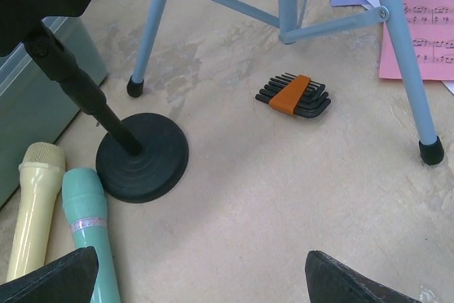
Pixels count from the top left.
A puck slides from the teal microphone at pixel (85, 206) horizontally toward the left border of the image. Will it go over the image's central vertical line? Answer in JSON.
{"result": "no"}

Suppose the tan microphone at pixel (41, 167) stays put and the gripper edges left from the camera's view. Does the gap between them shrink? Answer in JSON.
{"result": "yes"}

